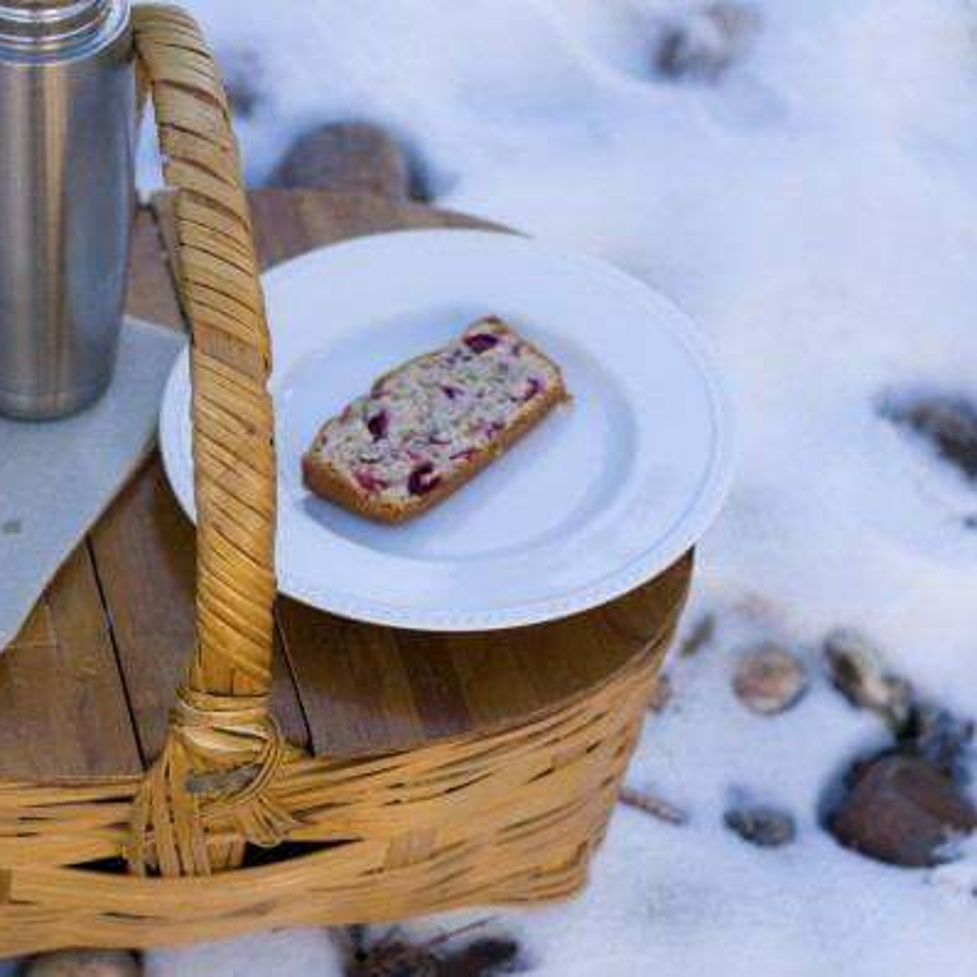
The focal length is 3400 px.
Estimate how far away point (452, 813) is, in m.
1.57
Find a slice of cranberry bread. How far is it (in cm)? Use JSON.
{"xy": [433, 423], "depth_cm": 160.4}
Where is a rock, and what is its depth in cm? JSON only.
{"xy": [902, 811], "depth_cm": 180.1}
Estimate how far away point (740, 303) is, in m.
2.04
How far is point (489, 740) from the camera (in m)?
1.53
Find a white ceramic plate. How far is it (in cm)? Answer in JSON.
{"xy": [526, 497], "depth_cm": 158.8}
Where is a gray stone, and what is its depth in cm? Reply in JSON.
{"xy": [347, 160], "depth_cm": 205.8}
